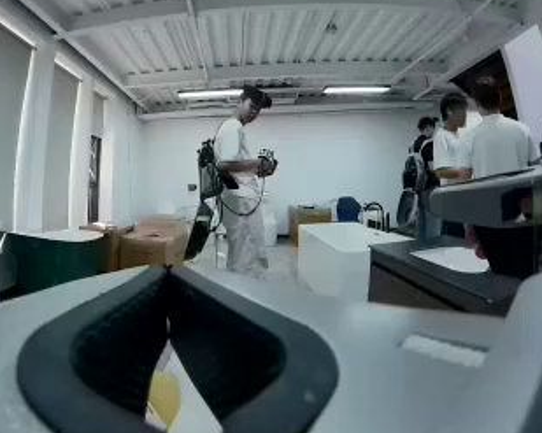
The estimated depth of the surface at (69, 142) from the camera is 2.50 m.
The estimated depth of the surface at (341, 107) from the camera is 4.99 m.
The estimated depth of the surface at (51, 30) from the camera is 1.62 m.
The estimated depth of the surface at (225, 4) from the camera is 1.91 m.
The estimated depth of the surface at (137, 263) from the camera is 2.76 m.
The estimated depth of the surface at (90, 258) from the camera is 2.08 m.
